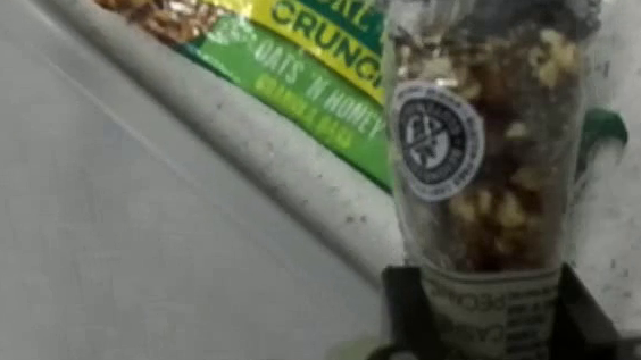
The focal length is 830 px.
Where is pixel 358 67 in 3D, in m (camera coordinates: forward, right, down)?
(0.177, 0.008, -0.024)

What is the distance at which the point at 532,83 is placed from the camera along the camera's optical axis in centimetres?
13.1

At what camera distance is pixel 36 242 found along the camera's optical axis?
0.231 m

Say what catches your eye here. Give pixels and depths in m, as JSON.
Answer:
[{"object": "nut bar", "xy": [497, 140], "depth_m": 0.134}, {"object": "green granola bar", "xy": [299, 26], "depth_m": 0.175}]

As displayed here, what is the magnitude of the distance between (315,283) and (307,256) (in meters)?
0.020

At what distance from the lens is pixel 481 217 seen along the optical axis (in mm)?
138

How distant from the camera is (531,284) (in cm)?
14.3

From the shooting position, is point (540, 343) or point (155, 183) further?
point (155, 183)

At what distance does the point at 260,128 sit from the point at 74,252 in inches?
2.57

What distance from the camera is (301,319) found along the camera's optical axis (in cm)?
22.8

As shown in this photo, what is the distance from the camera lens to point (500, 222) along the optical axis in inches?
5.44

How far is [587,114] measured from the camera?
187 mm

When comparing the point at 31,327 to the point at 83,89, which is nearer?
the point at 83,89

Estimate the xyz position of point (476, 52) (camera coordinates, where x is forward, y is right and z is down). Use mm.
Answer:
(130, 24, -20)

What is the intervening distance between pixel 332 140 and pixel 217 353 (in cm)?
8.4

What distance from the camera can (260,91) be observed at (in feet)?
0.597

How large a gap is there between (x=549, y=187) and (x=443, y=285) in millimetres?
25

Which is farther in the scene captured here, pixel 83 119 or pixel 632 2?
pixel 83 119
